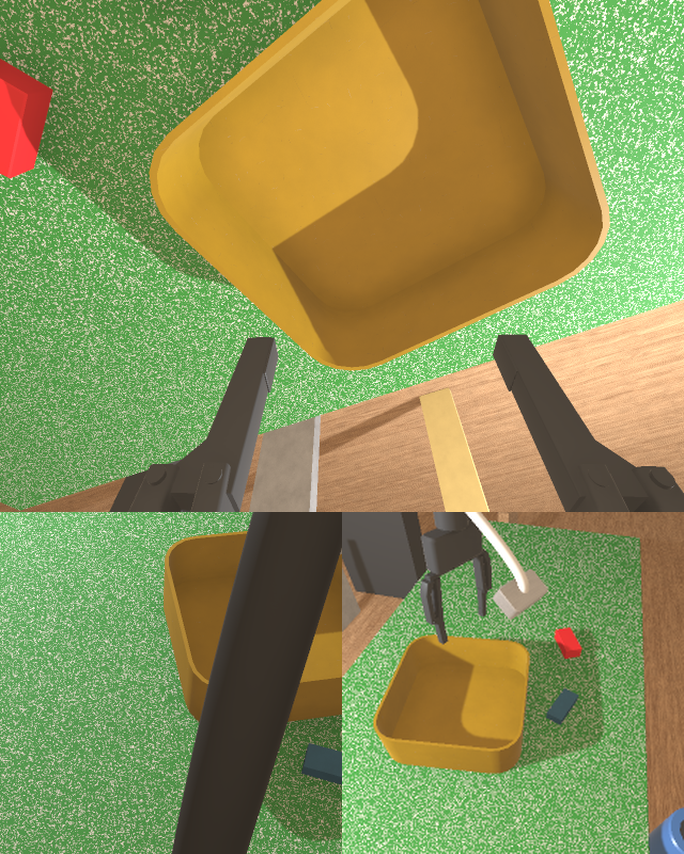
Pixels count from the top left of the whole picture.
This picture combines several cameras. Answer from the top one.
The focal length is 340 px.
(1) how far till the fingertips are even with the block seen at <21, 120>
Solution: 19.4cm
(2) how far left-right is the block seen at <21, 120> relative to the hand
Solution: 28.1cm to the left
